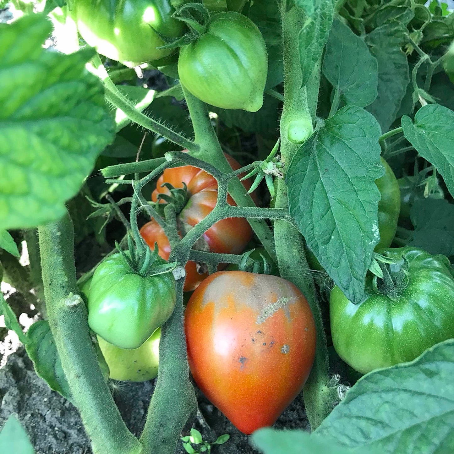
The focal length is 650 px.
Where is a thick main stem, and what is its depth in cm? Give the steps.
Position in the image: (287, 231)
Endpoints: (287, 12), (312, 428)
Span in the image = sqrt((312 - 287)^2 + (428 - 12)^2) = 417 px
Actual span ≈ 26.1 cm
Depth = focal length * actual span / span in the image = 650 * 26.1 / 417 = 40.7 cm
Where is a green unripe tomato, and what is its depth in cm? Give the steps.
Position in the image: (226, 64)
Endpoints: (226, 108), (227, 11)
Span in the image = sqrt((227 - 226)^2 + (108 - 11)^2) = 97 px
Actual span ≈ 5.3 cm
Depth = focal length * actual span / span in the image = 650 * 5.3 / 97 = 35.5 cm
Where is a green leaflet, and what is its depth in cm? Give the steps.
Position in the image: (340, 195)
Endpoints: (338, 111), (351, 300)
Span in the image = sqrt((351 - 338)^2 + (300 - 111)^2) = 189 px
Actual span ≈ 10.2 cm
Depth = focal length * actual span / span in the image = 650 * 10.2 / 189 = 35.1 cm
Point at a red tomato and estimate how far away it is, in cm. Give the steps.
Position in the image: (248, 344)
Endpoints: (239, 271), (259, 427)
Span in the image = sqrt((259 - 239)^2 + (427 - 271)^2) = 157 px
Actual span ≈ 9.5 cm
Depth = focal length * actual span / span in the image = 650 * 9.5 / 157 = 39.3 cm
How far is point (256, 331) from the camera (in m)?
0.384
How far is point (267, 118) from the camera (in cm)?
52.1
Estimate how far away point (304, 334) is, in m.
0.394
